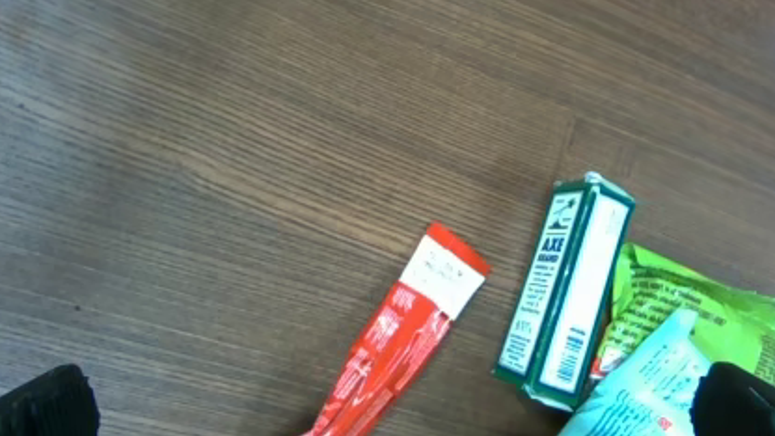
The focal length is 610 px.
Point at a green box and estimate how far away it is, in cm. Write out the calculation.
Pixel: (548, 351)
Opposite edges: (534, 398), (606, 180)
Size in pixels = sqrt((606 - 534)**2 + (398 - 180)**2) = 230 px
Physical size ~ 9.7 cm
Distance = focal length * physical size / size in pixels = 610 * 9.7 / 230 = 25.7 cm
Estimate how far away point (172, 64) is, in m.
0.254
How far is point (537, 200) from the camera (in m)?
0.293
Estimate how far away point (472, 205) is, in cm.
28.3
